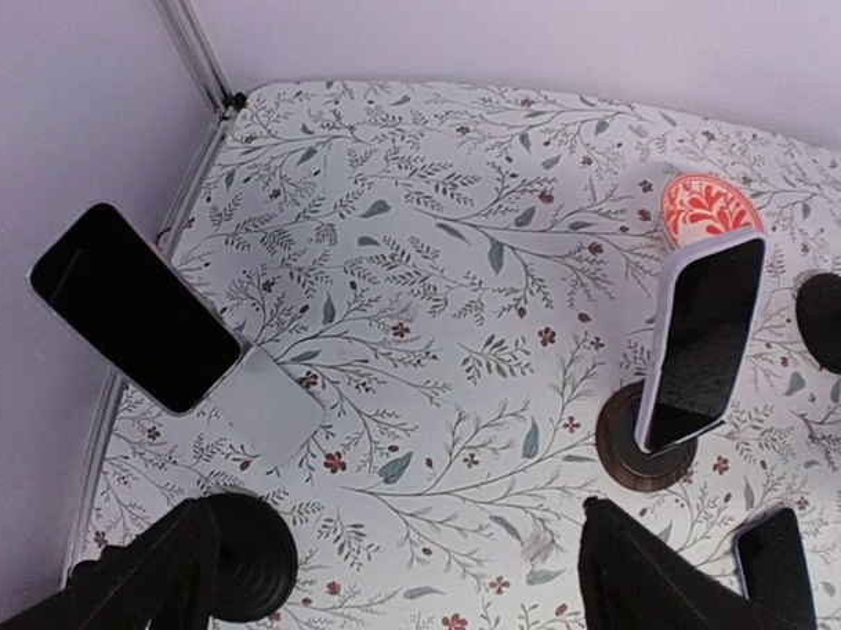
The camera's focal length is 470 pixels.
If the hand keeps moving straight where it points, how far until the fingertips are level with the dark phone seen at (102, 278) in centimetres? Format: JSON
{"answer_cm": 16.0}

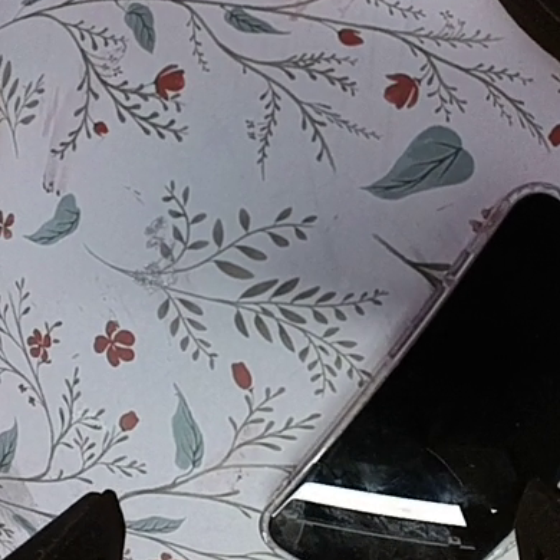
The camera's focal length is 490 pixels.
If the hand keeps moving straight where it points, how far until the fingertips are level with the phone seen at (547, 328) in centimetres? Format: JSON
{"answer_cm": 5.1}

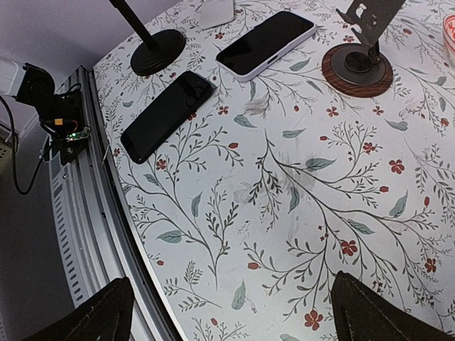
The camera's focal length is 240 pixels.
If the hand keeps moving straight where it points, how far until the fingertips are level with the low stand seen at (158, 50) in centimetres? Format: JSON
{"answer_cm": 37.2}

